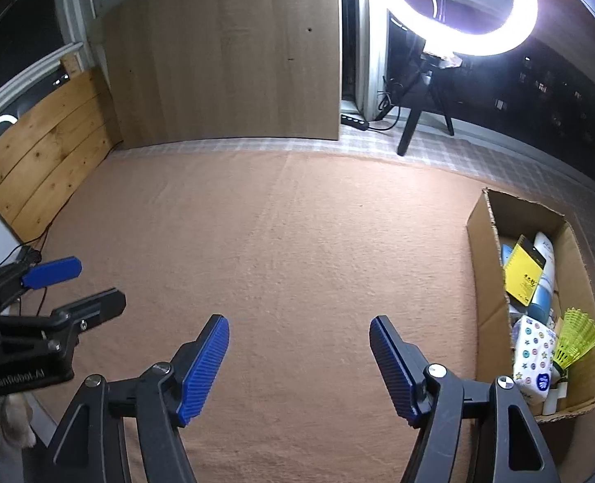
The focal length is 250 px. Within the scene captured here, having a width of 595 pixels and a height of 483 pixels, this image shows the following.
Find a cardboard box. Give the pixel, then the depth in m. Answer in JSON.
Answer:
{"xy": [486, 251], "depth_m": 0.213}

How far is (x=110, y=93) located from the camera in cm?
43.6

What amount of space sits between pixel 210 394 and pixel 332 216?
244 millimetres

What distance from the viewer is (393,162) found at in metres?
0.376

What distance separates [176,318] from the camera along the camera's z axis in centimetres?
24.2

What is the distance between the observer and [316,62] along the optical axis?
0.345 metres

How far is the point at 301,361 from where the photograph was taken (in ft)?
0.682

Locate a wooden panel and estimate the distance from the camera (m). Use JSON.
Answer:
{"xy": [223, 59], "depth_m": 0.364}

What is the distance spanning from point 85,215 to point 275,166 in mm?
409

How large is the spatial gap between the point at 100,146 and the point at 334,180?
0.654m

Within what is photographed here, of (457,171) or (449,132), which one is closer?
(457,171)

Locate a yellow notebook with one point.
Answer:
[523,275]

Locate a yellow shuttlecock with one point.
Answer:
(576, 339)

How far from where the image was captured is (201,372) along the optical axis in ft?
0.255

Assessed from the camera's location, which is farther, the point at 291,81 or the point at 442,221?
the point at 291,81

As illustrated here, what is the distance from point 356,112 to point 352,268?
0.395 metres

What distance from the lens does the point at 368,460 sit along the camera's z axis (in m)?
0.144

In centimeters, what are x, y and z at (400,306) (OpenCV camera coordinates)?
(10.3, 6.4, 23.2)

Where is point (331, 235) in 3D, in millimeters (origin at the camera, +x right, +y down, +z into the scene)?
(39, -7, 295)

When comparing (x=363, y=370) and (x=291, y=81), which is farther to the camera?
(x=291, y=81)

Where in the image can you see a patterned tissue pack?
(532, 355)

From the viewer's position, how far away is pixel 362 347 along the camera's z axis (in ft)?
0.692

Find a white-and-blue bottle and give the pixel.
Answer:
[543,284]
